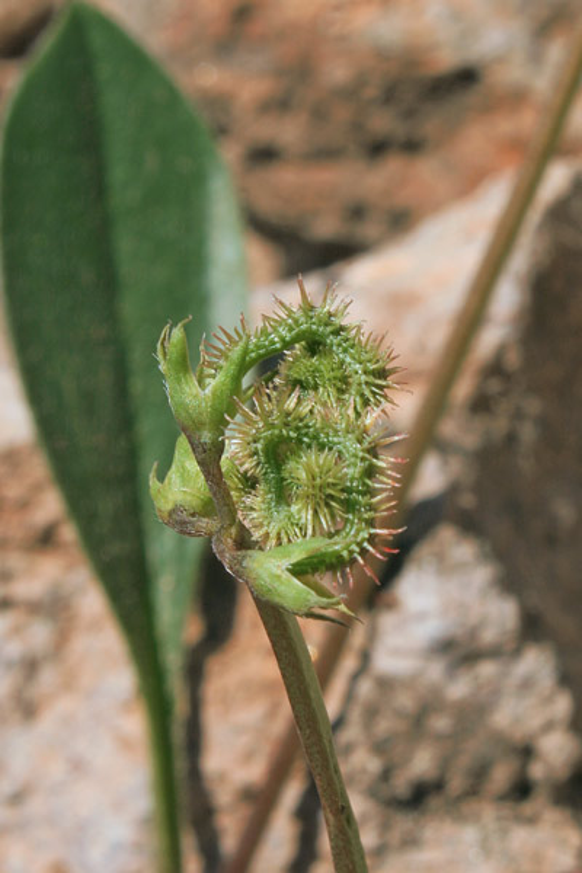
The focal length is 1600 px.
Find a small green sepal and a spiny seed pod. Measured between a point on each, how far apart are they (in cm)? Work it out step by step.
Small green sepal: pixel (189, 392), depth: about 9.1 cm
Spiny seed pod: pixel (285, 447), depth: about 9.6 cm
Gap across the image: about 0.6 cm
Depth gap = 9.6 - 9.1 = 0.5 cm
Total distance = sqrt(gap across the image^2 + depth gap^2) = sqrt(0.6^2 + 0.5^2) = 0.8 cm
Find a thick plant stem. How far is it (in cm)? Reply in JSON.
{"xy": [313, 735], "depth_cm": 9.3}
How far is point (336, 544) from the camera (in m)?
0.09
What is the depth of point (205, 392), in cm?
9.1
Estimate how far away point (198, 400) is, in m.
0.09
